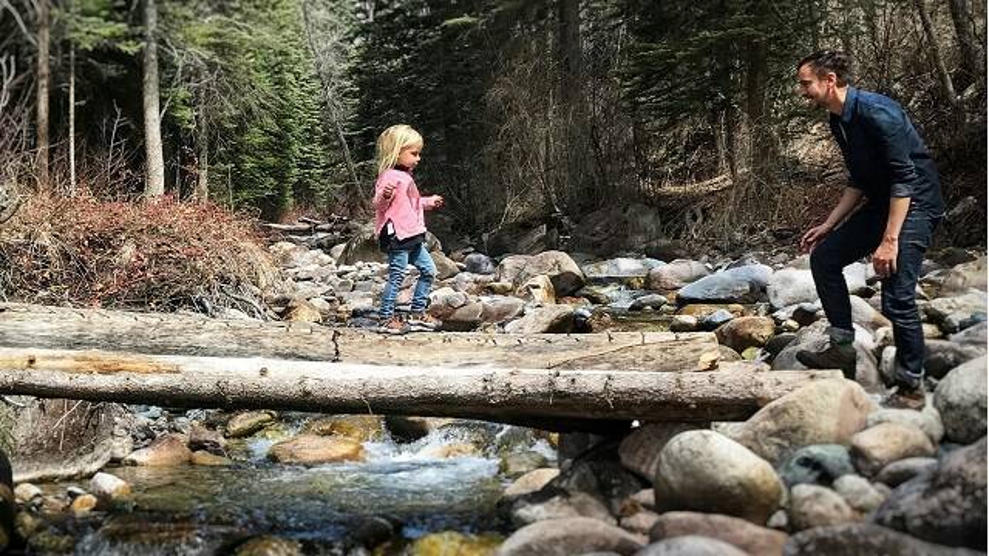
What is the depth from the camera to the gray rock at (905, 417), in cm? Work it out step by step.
Opposite edges: (867, 417), (943, 436)
Physical span across the line of sight ≈ 32.1 cm
Span in pixels = √((943 − 867)² + (436 − 417)²) = 78 px
Focal length ≈ 880 px
Depth = focal length × physical span ÷ span in pixels = 880 × 32.1 ÷ 78 = 362.2 cm
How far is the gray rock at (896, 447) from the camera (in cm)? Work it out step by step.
Opposite edges: (853, 463), (929, 437)
Physical span across the line of sight ≈ 31.4 cm
Span in pixels = √((929 − 853)² + (463 − 437)²) = 80 px
Depth = focal length × physical span ÷ span in pixels = 880 × 31.4 ÷ 80 = 345.4 cm
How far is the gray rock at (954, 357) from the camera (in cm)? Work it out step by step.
Opposite edges: (925, 349), (985, 350)
Physical span across the line of sight ≈ 28.1 cm
Span in pixels = √((985 − 925)² + (350 − 349)²) = 60 px
Depth = focal length × physical span ÷ span in pixels = 880 × 28.1 ÷ 60 = 412.1 cm
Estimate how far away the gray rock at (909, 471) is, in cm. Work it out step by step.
Opposite edges: (878, 482), (929, 457)
Physical span across the line of sight ≈ 21.4 cm
Span in pixels = √((929 − 878)² + (482 − 457)²) = 57 px
Depth = focal length × physical span ÷ span in pixels = 880 × 21.4 ÷ 57 = 330.4 cm
